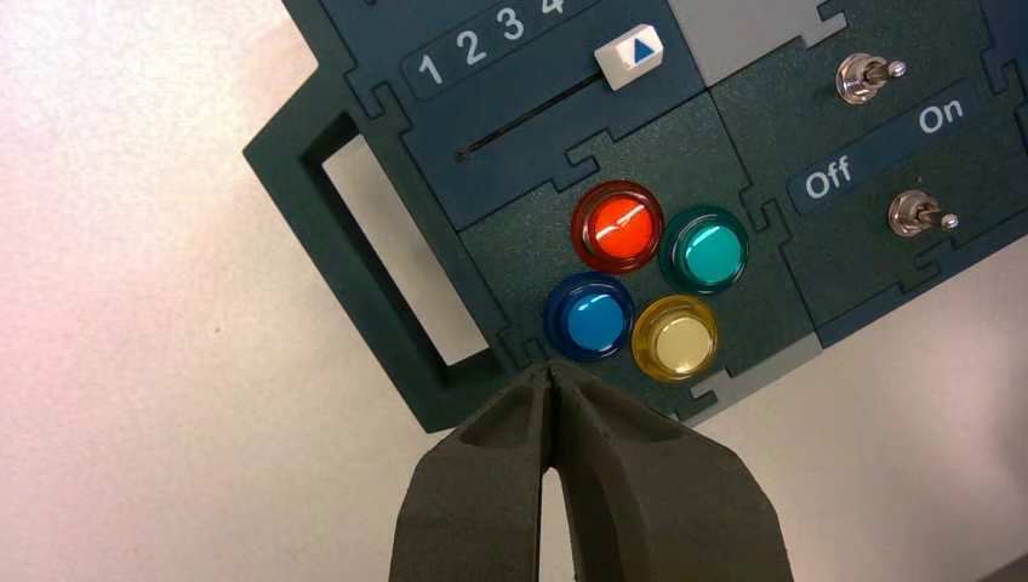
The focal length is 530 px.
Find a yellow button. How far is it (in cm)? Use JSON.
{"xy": [675, 327], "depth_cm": 18.8}
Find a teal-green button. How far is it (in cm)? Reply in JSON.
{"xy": [712, 249], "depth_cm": 18.2}
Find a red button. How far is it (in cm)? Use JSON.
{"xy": [618, 217], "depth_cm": 17.8}
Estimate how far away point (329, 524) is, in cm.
29.6
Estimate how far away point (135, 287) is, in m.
0.262
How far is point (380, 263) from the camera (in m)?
0.193
